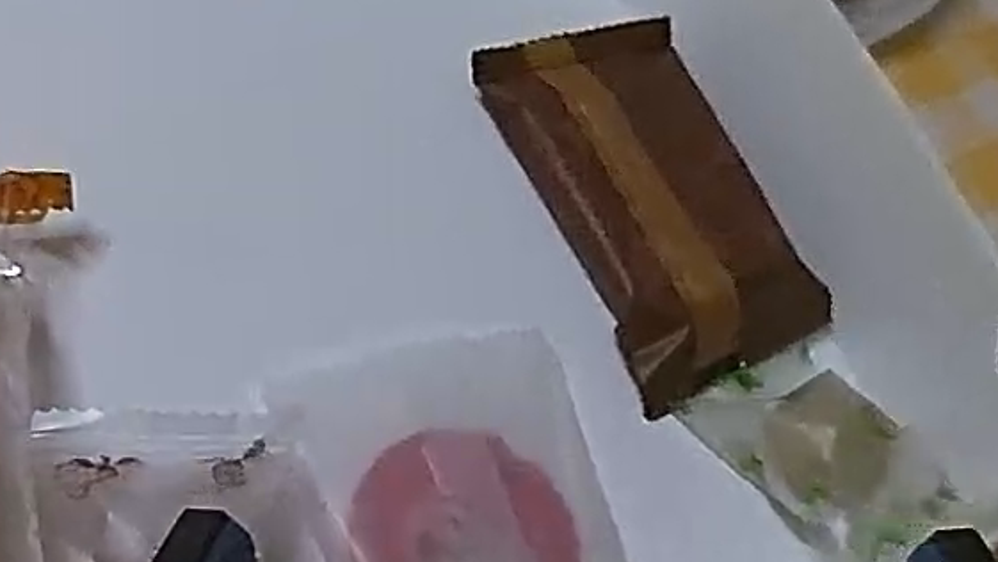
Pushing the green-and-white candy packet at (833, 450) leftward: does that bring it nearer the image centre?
yes
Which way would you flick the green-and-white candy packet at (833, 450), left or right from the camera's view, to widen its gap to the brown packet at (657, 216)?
right
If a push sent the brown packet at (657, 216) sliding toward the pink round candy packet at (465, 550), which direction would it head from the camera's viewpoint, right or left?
left
